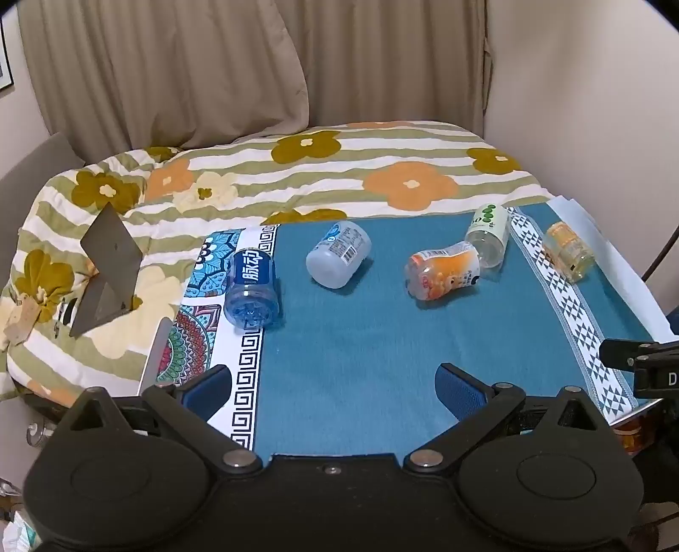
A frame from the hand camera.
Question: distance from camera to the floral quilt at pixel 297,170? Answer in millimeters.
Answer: 1008 millimeters

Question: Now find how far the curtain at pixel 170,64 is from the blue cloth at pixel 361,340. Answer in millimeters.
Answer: 1500 millimeters

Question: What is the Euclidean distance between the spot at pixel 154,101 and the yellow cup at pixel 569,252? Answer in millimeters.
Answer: 1657 millimeters

